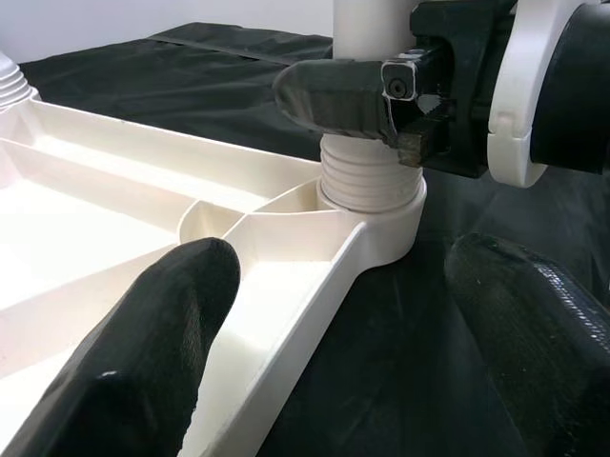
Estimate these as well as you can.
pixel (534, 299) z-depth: 6.9 centimeters.
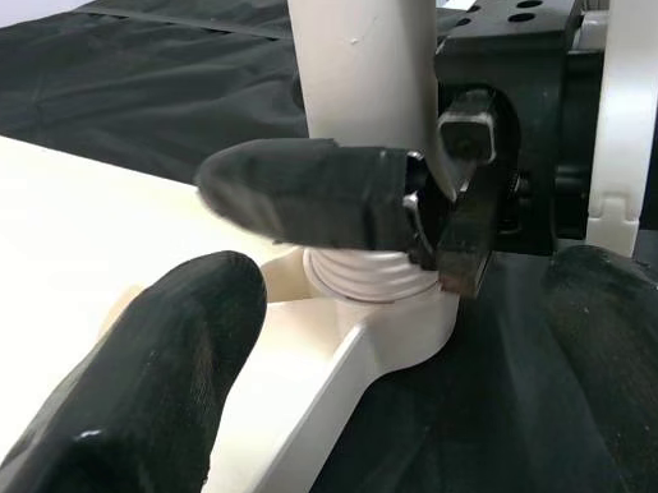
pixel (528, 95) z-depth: 10.5 centimeters.
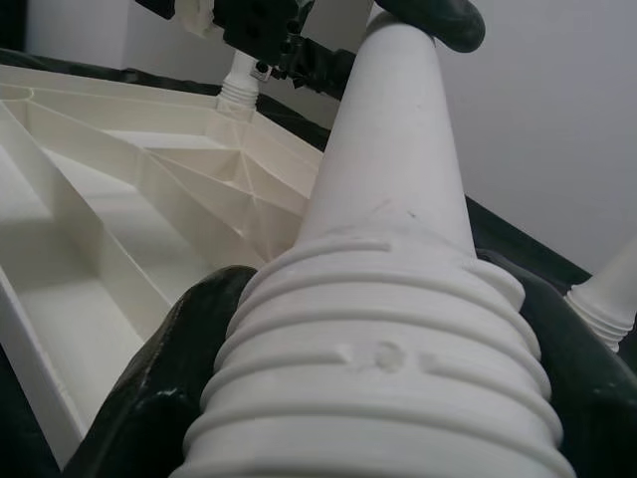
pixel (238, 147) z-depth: 46.4 centimeters.
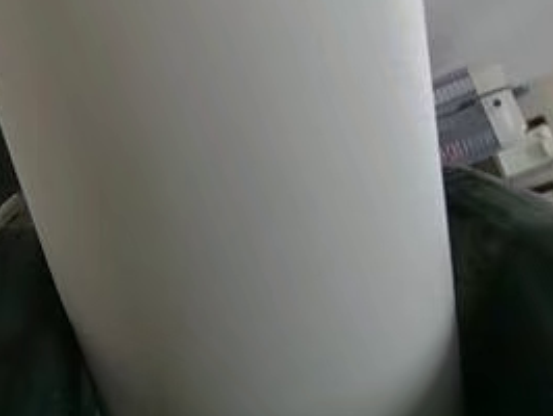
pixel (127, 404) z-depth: 7.0 centimeters.
